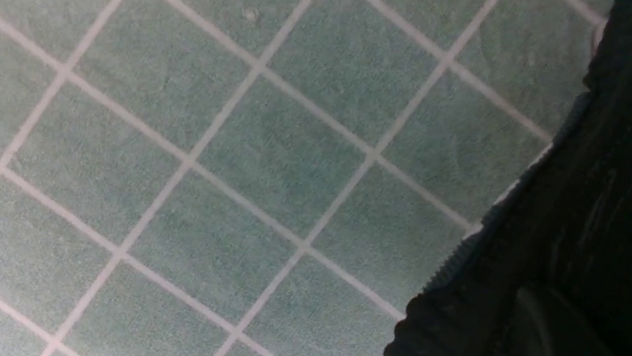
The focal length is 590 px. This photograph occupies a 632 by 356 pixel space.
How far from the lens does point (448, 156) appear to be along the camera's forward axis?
0.199m

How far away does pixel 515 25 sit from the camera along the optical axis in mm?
197

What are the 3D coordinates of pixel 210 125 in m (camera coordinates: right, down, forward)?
(-0.035, -0.017, 0.198)

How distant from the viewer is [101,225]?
201mm

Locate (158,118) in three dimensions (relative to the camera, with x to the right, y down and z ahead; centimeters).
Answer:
(-5.2, -2.0, 19.8)

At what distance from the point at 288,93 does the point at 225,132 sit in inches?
0.97

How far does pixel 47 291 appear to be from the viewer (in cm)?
20.3

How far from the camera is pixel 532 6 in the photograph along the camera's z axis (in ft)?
0.644

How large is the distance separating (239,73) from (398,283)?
0.294ft

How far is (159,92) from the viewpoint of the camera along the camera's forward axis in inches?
7.75

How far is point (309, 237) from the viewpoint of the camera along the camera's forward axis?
7.94 inches

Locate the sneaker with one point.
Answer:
(610, 210)

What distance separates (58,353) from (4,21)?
0.112m

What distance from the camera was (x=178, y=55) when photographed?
196 mm
